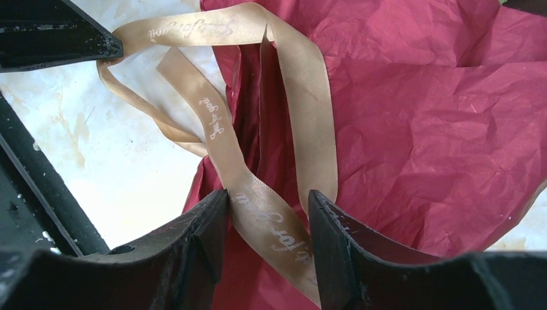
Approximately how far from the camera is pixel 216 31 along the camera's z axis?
19.1 centimetres

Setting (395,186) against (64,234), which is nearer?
(395,186)

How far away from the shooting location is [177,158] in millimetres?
246

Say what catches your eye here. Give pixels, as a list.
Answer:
- ribbon strand atop bouquet (313, 110)

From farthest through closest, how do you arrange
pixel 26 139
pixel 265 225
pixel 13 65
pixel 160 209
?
pixel 26 139
pixel 160 209
pixel 13 65
pixel 265 225

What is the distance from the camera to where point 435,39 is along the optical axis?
168 millimetres

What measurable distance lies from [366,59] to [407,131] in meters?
0.054

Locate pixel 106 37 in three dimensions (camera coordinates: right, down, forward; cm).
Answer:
(-12.4, -8.8, 20.4)

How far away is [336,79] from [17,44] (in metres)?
0.199

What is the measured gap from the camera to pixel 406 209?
0.160m

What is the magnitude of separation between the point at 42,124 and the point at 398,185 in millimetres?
312

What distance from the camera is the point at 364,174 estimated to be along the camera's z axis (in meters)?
0.173

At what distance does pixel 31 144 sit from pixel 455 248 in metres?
0.359

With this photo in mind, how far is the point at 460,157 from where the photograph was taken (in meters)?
0.148

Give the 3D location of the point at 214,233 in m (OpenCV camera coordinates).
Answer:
(-0.023, 0.030, 0.110)

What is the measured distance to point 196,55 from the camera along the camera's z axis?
245 millimetres

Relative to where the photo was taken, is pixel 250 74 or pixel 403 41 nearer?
pixel 403 41

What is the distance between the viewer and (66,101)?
259 millimetres
